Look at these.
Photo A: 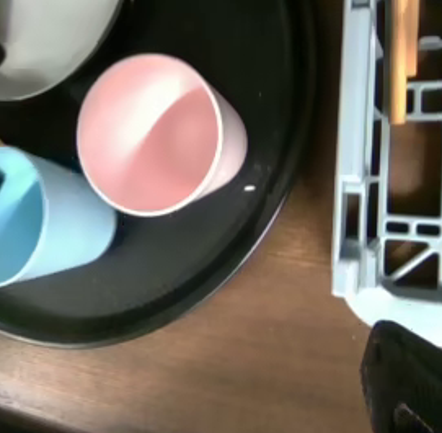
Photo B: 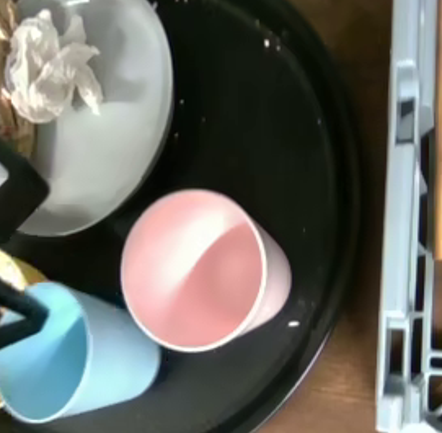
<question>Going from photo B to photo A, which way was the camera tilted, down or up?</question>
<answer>down</answer>
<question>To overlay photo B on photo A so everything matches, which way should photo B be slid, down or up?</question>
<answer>up</answer>
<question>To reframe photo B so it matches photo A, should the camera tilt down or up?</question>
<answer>down</answer>
